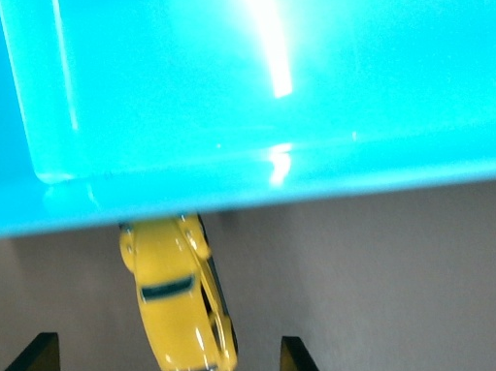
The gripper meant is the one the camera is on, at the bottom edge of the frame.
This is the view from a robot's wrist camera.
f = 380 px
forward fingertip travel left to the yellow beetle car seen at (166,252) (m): 0.041
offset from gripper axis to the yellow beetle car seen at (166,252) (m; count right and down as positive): (-0.005, -0.039)
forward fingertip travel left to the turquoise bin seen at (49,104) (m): 0.061
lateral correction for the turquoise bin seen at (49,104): left
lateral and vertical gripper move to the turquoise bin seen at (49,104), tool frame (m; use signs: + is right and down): (-0.072, -0.121)
